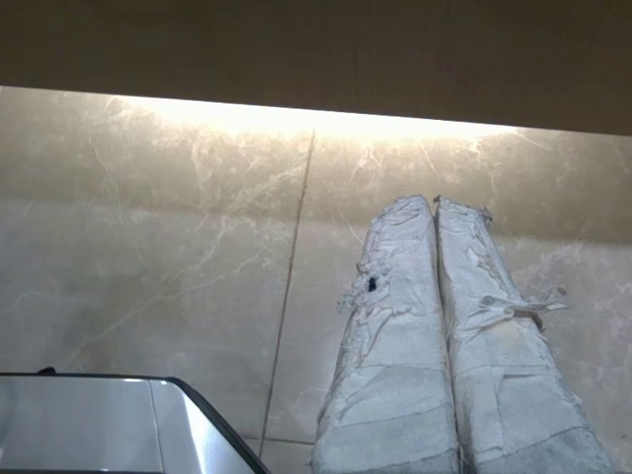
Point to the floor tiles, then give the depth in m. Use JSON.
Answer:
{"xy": [87, 220], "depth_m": 0.952}

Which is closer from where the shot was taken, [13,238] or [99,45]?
[99,45]

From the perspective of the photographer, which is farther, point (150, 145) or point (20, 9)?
point (150, 145)

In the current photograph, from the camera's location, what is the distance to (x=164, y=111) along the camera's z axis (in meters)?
1.024

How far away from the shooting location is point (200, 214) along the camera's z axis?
3.072 feet

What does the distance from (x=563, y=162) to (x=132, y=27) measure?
0.676m

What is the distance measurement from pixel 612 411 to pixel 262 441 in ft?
1.617

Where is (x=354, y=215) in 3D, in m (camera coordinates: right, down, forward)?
(0.064, -0.034, 0.907)

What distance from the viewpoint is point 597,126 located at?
678 mm

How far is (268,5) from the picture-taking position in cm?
59.2

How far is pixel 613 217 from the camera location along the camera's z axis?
845 mm

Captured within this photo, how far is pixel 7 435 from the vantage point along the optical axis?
56.8 centimetres

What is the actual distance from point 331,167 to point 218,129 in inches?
8.43

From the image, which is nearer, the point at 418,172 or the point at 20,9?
the point at 20,9

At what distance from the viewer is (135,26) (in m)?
0.652

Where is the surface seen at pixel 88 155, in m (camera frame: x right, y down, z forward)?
(-0.384, -0.137, 1.002)

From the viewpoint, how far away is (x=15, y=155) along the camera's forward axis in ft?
3.336

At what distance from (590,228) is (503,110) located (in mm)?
300
